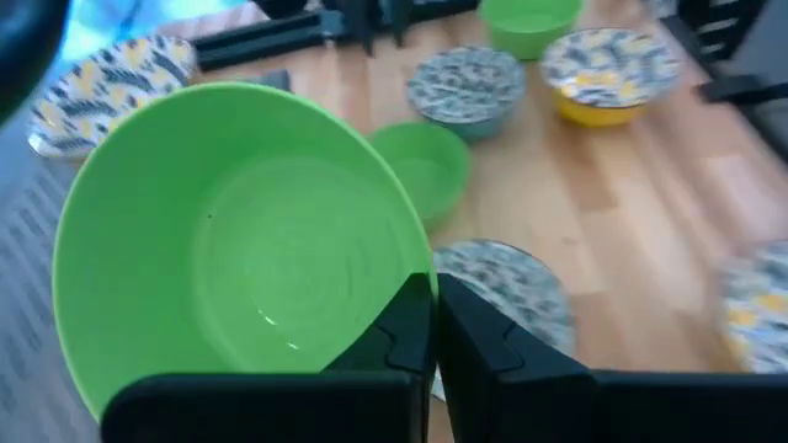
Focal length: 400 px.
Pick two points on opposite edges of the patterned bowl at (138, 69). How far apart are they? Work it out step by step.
Actual size ≈ 12.2 cm
Opposite edges: (31, 146), (181, 39)
Size in the image = √((181 - 31)² + (146 - 39)²) = 184 px
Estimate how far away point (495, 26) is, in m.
0.47
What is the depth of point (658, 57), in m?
0.39
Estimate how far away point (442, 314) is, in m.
0.09
